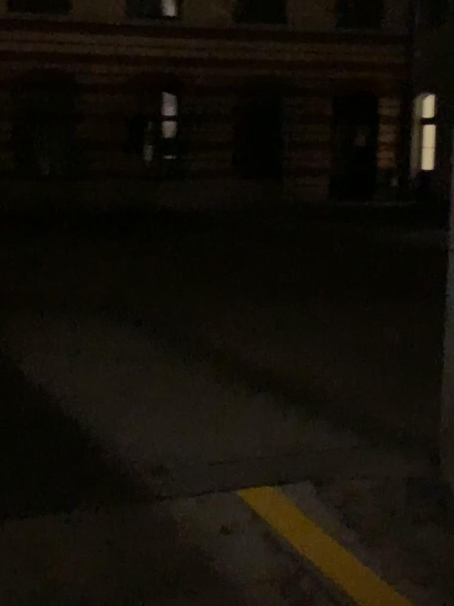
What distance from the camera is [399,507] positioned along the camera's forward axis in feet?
12.0

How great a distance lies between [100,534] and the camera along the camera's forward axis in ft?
11.2

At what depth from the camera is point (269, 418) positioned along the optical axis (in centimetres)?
488

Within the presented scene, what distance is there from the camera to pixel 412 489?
382 centimetres

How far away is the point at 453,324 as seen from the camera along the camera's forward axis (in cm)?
376
